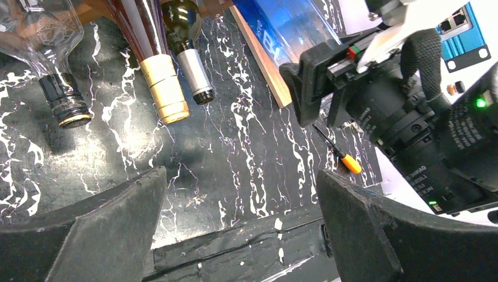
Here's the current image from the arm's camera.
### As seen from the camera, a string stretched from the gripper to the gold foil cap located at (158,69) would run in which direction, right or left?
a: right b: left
b

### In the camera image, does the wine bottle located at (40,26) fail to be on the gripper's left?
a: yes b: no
b

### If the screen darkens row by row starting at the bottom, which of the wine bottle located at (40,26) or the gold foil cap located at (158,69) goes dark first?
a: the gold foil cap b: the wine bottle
a

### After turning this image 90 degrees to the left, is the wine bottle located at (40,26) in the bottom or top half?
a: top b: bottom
b

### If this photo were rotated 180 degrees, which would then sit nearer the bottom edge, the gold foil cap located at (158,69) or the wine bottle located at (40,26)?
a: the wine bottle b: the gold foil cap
a

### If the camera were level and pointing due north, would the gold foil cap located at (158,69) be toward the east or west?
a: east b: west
b

